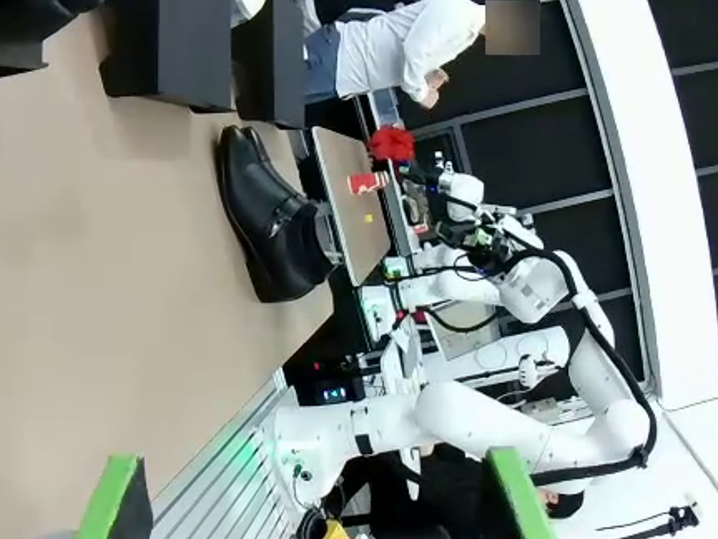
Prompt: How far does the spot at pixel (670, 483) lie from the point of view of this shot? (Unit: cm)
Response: 305.5 centimetres

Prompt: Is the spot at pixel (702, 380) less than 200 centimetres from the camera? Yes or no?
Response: no

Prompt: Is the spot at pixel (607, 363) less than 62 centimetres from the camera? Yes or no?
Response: no

